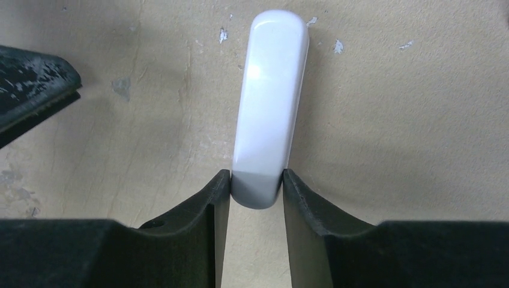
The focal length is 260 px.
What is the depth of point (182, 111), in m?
0.184
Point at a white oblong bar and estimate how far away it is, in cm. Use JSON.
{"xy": [278, 44], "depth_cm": 12.3}
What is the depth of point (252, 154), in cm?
13.6
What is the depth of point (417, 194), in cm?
16.5
